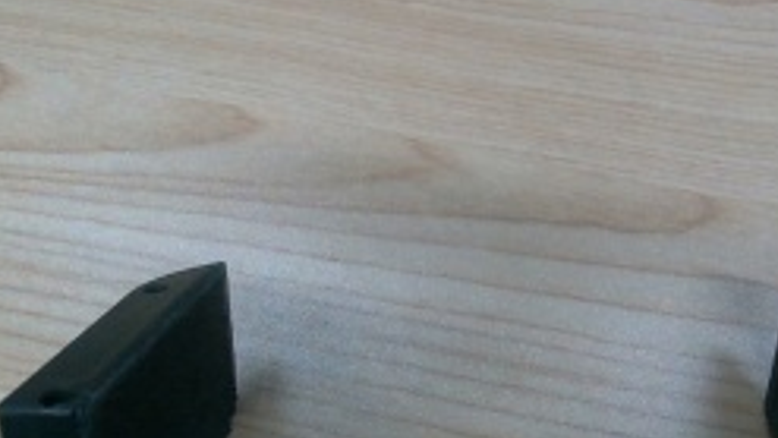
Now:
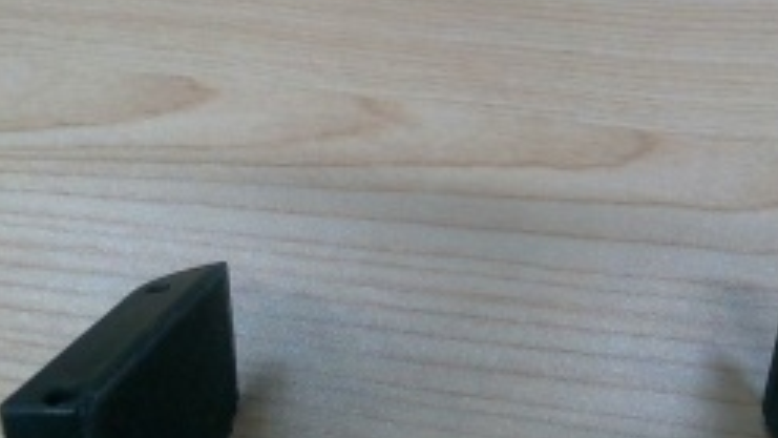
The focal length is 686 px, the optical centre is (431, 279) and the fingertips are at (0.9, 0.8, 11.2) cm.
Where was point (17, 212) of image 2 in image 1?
[55, 238]
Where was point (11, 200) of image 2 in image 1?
[49, 224]
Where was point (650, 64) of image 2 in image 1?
[719, 123]
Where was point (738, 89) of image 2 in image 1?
out of view
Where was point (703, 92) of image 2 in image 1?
[775, 158]
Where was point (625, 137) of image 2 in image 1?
[688, 201]
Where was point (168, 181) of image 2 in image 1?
[209, 215]
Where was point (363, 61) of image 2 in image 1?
[417, 100]
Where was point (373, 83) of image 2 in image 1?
[426, 125]
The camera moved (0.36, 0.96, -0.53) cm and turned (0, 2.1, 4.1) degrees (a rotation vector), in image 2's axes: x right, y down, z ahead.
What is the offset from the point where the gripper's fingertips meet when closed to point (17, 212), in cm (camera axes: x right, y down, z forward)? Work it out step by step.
Match in image 1: (55, 238)
Lens distortion: small
With the camera's turn undone = (55, 238) rotated by (0, -2.1, -4.1) degrees = (20, 266)
Disparity in y = 266 - 212 = 54 px
Pixels from centre = 266 - 279 = -13 px
Depth = (focal length × move down - pixels from centre × move ahead) / disparity = (686 × 0.96 - (-13) × (-0.53)) / 54 = (658.56 - 6.89) / 54 = 651.67 / 54 = 12.1 cm
Right of the camera = (x - centre x) × depth / focal length = (17 - 431) × 12.1 / 686 = -7.3 cm
Down from the camera = (y - centre y) × depth / focal length = (212 - 279) × 12.1 / 686 = -1.2 cm
From the fingertips = (right, down, depth) - fingertips = (-7.3, -1.2, 12.1) - (0.9, 0.8, 11.2) = (-8.2, -2.0, 0.9) cm
If I closed now, would that point be between the fingertips? no
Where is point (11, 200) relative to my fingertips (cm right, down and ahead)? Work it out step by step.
Match in image 1: (49, 224)
Lens distortion: small
With the camera's turn undone = (49, 224) rotated by (0, -2.1, -4.1) degrees = (12, 252)
Disparity in y = 252 - 200 = 52 px
Pixels from centre = 252 - 279 = -27 px
Depth = (focal length × move down - pixels from centre × move ahead) / disparity = (686 × 0.96 - (-27) × (-0.53)) / 52 = (658.56 - 14.31) / 52 = 644.25 / 52 = 12.4 cm
Right of the camera = (x - centre x) × depth / focal length = (11 - 431) × 12.4 / 686 = -7.6 cm
Down from the camera = (y - centre y) × depth / focal length = (200 - 279) × 12.4 / 686 = -1.4 cm
From the fingertips = (right, down, depth) - fingertips = (-7.6, -1.4, 12.4) - (0.9, 0.8, 11.2) = (-8.5, -2.2, 1.2) cm
If I closed now, would that point be between the fingertips? no
